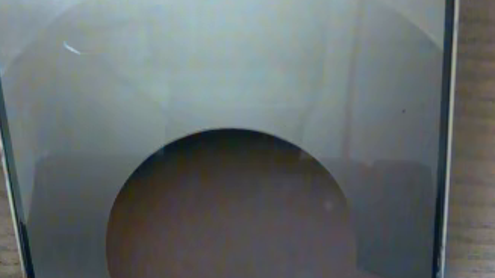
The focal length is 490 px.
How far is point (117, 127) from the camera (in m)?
0.091
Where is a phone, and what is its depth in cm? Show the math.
Location: (223, 79)
Endpoints: (9, 193), (445, 193)
Size in pixels = 445 - 9 = 436 px
Physical size ≈ 8.5 cm
Distance = focal length × physical size / size in pixels = 490 × 8.5 / 436 = 9.6 cm
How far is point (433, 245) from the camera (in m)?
0.099
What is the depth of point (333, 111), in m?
0.091
